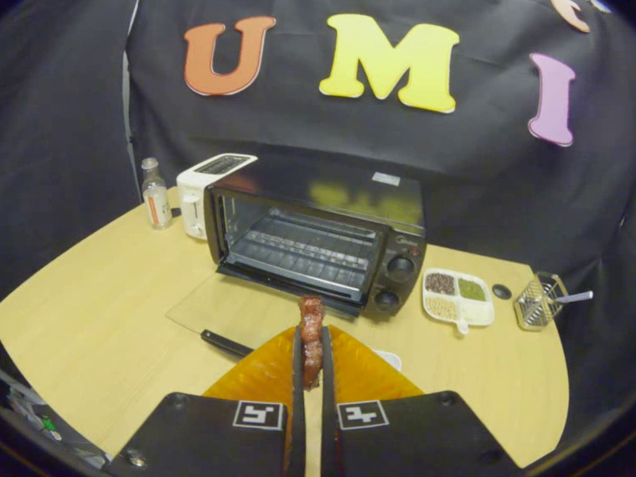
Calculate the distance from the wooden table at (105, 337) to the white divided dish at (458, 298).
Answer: 65.1 centimeters.
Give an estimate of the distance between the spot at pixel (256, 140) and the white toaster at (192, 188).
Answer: 29.5 centimeters.
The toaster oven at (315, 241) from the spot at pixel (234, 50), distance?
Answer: 65.5 centimeters.
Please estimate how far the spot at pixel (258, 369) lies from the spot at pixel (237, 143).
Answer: 74.6 centimeters.
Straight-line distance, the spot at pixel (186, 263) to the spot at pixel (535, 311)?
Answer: 71.8 centimeters.
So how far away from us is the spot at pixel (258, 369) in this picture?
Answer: 10.1 centimeters.
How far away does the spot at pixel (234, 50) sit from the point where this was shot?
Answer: 55.3 centimeters.
